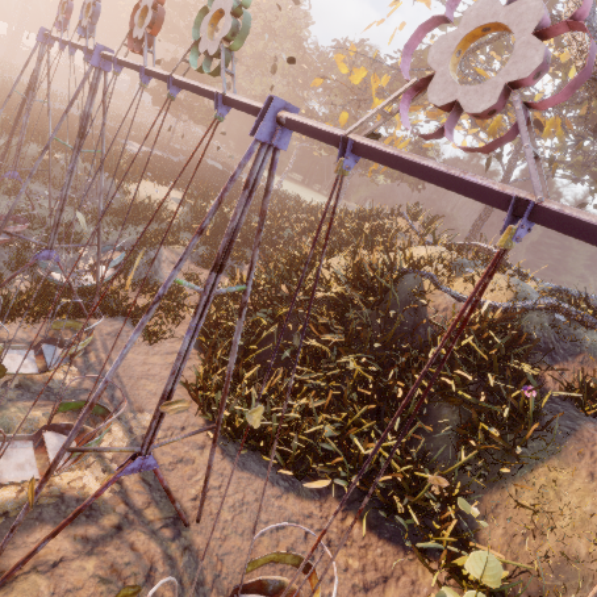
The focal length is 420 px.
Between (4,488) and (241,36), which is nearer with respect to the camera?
(241,36)

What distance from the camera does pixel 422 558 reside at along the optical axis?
7.57 metres

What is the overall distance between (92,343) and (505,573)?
9225mm

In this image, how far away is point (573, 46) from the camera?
1203 cm

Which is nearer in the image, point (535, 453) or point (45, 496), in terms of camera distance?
point (45, 496)

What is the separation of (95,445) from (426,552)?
6.02m

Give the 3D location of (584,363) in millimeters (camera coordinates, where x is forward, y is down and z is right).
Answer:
(11467, 1569, 7099)

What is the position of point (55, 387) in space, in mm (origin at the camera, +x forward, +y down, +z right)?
(8430, 1819, -5041)

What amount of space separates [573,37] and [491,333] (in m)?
8.91

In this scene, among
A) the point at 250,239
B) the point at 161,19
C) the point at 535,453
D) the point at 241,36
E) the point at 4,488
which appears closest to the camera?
the point at 241,36

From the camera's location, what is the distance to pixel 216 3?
4.78m

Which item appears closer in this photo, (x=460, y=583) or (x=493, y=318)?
(x=460, y=583)

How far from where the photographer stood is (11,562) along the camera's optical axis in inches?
209

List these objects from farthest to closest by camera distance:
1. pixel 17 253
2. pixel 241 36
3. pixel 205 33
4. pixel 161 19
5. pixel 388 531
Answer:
pixel 17 253
pixel 388 531
pixel 161 19
pixel 205 33
pixel 241 36

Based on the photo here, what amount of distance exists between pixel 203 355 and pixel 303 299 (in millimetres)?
3176

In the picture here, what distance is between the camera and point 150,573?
6.00 m

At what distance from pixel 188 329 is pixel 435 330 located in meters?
7.59

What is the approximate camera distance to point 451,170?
8.95ft

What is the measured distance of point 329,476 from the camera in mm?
9140

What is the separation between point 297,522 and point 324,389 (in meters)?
2.75

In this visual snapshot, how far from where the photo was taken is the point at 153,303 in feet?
13.7

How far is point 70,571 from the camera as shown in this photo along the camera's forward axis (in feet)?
17.9

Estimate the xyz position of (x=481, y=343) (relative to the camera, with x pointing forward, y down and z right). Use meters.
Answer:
(10.37, 1.01, 4.21)
